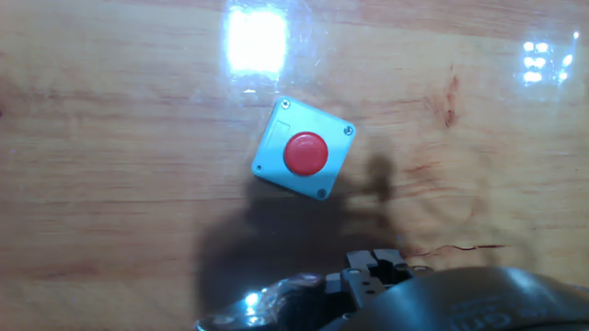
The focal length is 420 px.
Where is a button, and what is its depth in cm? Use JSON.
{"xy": [306, 151], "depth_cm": 33.1}
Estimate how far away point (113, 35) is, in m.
0.391
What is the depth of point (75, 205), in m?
0.411
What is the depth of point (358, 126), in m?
0.423
